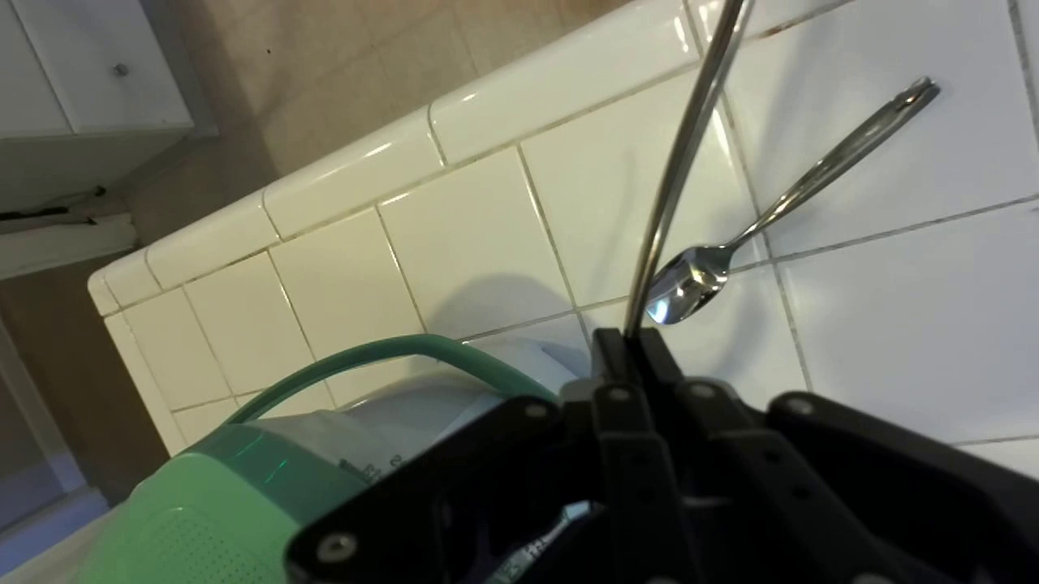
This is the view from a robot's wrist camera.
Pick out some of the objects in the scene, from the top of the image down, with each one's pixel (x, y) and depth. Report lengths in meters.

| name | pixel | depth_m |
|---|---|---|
| white cabinet | [104, 62] | 1.426 |
| white cabinet | [29, 106] | 1.276 |
| silver spoon | [694, 276] | 0.309 |

